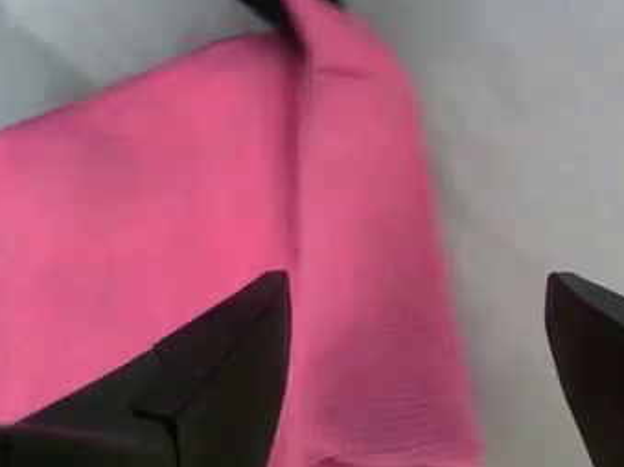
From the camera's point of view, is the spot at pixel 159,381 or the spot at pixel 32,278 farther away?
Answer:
The spot at pixel 32,278
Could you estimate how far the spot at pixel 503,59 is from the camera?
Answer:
~6.9 inches
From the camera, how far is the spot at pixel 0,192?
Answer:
~8.3 inches
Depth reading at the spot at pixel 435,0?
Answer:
~7.3 inches
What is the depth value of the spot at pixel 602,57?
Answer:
~6.6 inches
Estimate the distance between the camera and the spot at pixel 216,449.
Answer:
~2.7 inches
